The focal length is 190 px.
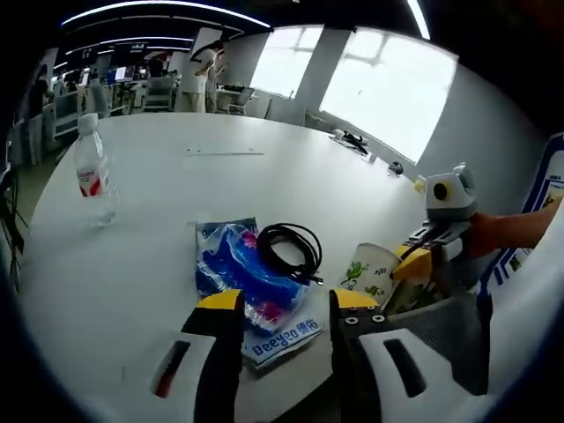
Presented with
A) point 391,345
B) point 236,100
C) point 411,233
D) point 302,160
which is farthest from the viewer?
point 236,100

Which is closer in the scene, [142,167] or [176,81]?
[142,167]

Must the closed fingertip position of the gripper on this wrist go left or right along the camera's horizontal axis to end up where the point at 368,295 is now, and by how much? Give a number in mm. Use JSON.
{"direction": "right", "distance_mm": 84}

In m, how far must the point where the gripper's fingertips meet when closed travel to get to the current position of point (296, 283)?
0.090

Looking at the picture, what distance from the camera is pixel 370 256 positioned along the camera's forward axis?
7.03 inches

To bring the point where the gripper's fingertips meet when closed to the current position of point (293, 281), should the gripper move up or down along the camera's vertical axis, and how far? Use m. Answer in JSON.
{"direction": "down", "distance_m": 0.034}

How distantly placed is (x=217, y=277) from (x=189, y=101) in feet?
8.844

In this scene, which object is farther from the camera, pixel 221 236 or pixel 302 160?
pixel 302 160

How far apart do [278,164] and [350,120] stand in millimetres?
2356

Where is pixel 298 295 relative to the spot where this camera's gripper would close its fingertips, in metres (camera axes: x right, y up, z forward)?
(0.015, -0.049, 0.075)

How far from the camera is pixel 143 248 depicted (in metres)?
0.205

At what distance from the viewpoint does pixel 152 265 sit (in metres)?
0.194

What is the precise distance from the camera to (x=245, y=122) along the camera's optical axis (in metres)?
0.965

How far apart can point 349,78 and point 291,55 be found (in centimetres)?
147.5

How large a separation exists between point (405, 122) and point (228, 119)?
2.147 m

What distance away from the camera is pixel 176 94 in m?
2.105

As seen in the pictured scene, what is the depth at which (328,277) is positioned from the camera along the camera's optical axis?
0.290 m

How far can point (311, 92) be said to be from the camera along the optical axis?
2679mm

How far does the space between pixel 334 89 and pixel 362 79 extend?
0.506m

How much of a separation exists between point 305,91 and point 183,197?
10.553 ft

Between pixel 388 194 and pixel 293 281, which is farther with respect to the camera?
pixel 388 194

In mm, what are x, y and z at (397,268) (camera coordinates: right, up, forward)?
(113, -60, 160)

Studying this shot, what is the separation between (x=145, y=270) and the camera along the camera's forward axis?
183 mm

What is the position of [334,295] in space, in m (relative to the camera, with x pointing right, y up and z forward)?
(0.029, -0.052, 0.102)

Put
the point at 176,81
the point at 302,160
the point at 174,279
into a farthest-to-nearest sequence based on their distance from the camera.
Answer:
the point at 176,81 > the point at 302,160 > the point at 174,279

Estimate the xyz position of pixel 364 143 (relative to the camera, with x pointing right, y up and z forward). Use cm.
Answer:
(74.8, 65.1, 161.8)

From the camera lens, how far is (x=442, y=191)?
18.0 centimetres
